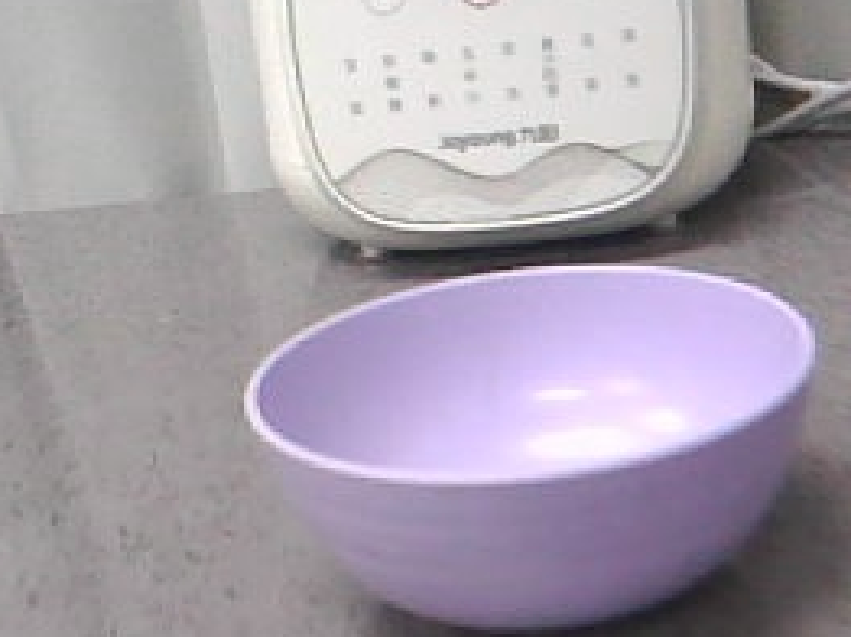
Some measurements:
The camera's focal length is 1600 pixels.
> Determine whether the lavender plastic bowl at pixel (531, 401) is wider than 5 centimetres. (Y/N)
Y
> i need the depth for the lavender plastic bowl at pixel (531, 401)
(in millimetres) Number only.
433
